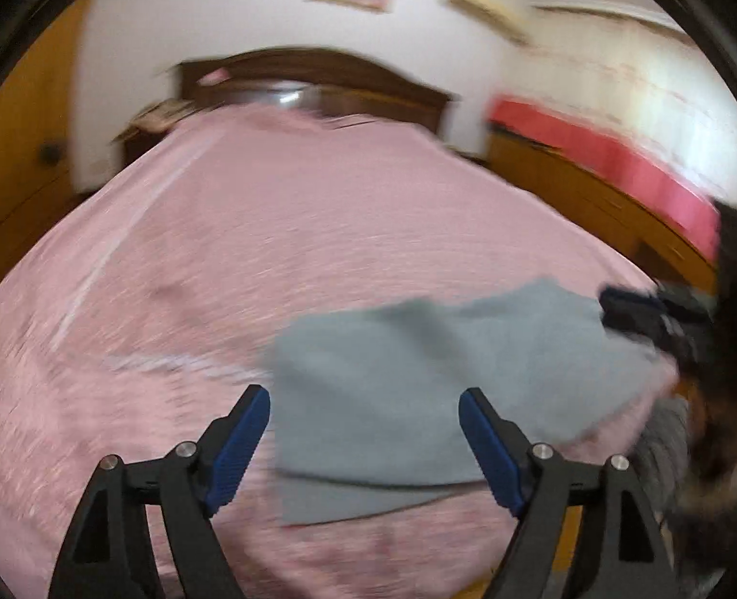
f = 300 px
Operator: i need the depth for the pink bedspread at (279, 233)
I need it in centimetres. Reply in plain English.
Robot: About 40.2 cm.
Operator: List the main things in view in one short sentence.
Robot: A bed with a pink cover and a dark wooden headboard, a grey cloth, wooden furniture, a curtained window and two gripper fingers are in view.
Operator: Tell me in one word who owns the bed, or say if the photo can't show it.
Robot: Unknown
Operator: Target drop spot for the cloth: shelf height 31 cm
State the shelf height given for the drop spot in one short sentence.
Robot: The shelf height given for the drop spot is 31 cm.
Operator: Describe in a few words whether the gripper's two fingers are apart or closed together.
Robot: Open, apart from each other
